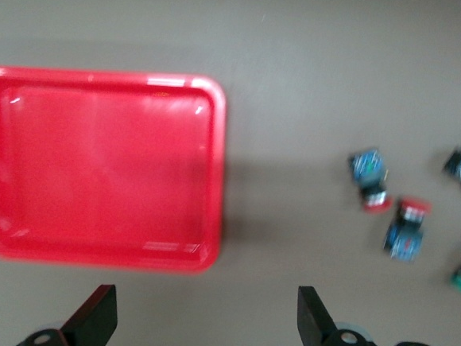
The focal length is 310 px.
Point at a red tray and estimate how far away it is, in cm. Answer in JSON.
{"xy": [100, 164], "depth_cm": 43.8}
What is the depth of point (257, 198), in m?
0.439
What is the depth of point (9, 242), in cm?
44.1
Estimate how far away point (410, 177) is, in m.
0.427
